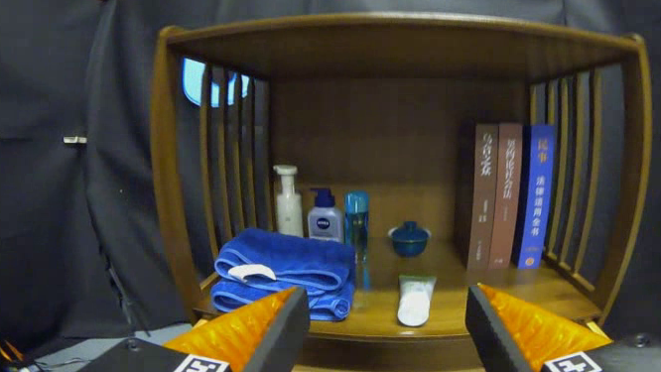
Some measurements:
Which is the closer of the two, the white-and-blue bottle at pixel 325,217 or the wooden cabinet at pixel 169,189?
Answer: wooden cabinet
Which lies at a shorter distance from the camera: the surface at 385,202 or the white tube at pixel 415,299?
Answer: white tube at pixel 415,299
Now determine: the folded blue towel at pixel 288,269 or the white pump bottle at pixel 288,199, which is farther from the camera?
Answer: white pump bottle
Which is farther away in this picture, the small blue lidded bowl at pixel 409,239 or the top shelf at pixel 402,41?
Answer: small blue lidded bowl
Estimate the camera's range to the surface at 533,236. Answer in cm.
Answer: 43.9
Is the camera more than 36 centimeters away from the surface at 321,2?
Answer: Yes.
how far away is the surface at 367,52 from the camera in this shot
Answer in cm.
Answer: 37.8
